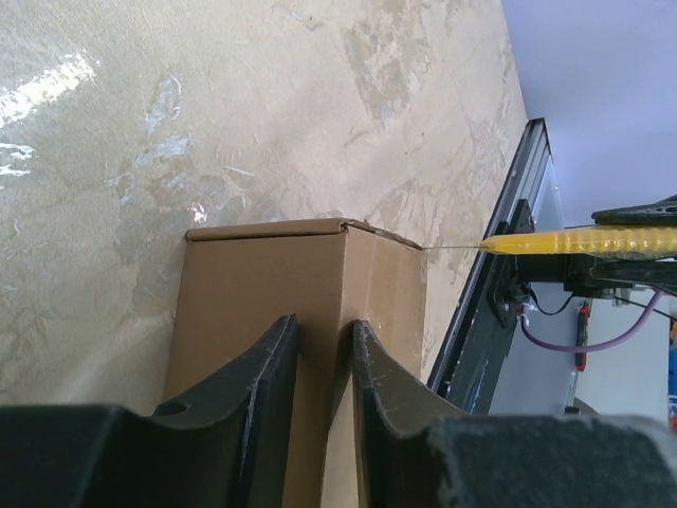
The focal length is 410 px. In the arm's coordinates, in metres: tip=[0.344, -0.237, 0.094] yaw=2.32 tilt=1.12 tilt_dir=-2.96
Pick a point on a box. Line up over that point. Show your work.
Box: at (336, 272)
Spot straight below the gripper: (322, 325)
Error right in the image ≈ -0.001 m
Error up in the image ≈ 0.019 m
Image right, in the arm's axes = (cos(yaw), sin(yaw)) = (cos(2.32), sin(2.32)) = (-0.681, 0.732)
Image up, in the arm's axes = (-sin(yaw), cos(yaw)) = (-0.732, -0.681)
Move = error right · image right + error up · image up = -0.001 · (-0.681, 0.732) + 0.019 · (-0.732, -0.681) = (-0.013, -0.014) m
Target = tip + move = (0.344, -0.237) + (-0.013, -0.014) = (0.331, -0.251) m
Distance to move = √((-0.013)² + (-0.014)²) = 0.019 m
Already lined up (within 0.02 m)? 0.019 < 0.02, so yes
